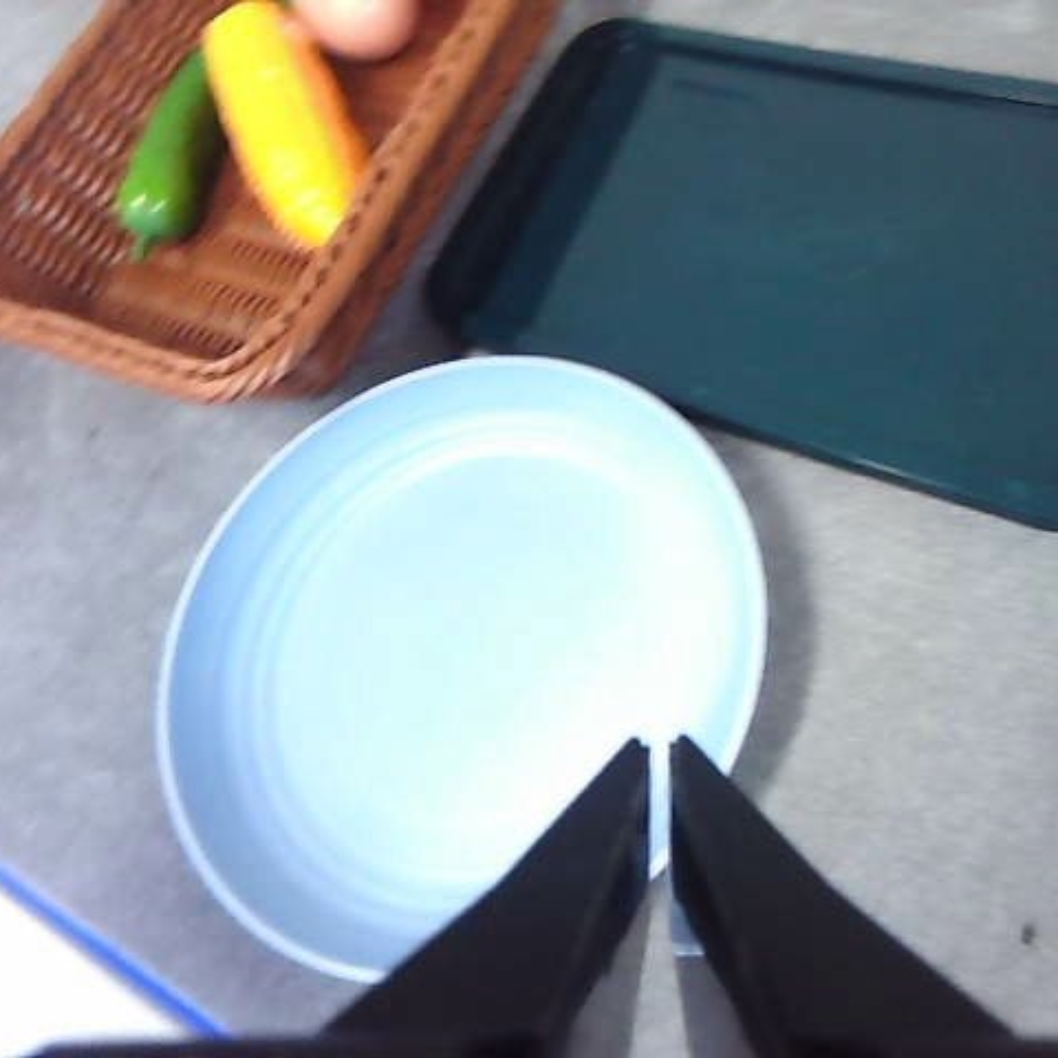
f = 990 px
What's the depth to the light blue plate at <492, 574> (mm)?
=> 342 mm
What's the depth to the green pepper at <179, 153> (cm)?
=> 42.1 cm
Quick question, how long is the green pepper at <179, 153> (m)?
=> 0.087 m
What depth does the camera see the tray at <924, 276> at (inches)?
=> 13.5 in
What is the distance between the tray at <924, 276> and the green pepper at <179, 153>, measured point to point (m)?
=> 0.312 m
